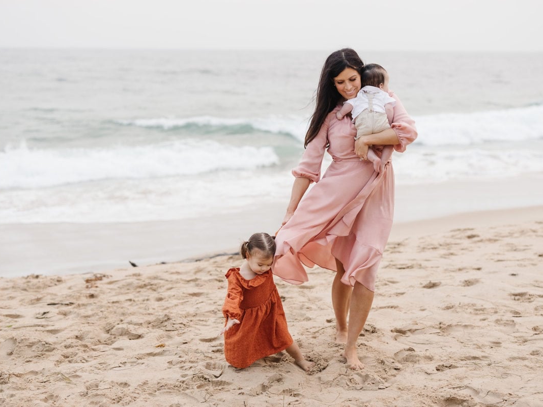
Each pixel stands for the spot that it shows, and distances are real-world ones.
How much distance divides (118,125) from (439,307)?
45.7 feet

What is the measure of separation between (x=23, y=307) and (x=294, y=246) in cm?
275

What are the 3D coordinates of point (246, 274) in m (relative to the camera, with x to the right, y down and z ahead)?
(-0.14, 0.41, 3.12)

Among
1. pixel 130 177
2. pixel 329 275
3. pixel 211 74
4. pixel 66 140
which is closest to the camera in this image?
pixel 329 275

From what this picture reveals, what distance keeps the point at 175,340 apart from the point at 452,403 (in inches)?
75.8

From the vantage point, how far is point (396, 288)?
4.63m

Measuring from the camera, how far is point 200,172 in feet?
36.9

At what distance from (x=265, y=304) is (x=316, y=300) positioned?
134cm

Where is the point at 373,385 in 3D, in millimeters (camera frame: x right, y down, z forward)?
(568, 1015, 2995)

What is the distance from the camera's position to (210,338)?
3.82 meters

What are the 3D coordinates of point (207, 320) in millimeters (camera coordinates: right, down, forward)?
(-495, 907, 4178)

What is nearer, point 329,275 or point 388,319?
point 388,319

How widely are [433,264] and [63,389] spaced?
3467mm

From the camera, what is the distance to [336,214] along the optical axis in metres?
3.13

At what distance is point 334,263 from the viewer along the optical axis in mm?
3417

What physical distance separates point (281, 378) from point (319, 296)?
4.96 ft

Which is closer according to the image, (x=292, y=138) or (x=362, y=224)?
(x=362, y=224)

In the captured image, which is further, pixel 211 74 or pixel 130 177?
pixel 211 74

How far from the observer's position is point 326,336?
3704 millimetres

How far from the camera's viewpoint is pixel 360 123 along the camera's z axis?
299 cm

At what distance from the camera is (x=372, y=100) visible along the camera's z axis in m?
3.00

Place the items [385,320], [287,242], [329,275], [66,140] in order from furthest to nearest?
1. [66,140]
2. [329,275]
3. [385,320]
4. [287,242]

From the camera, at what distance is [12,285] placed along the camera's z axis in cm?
512
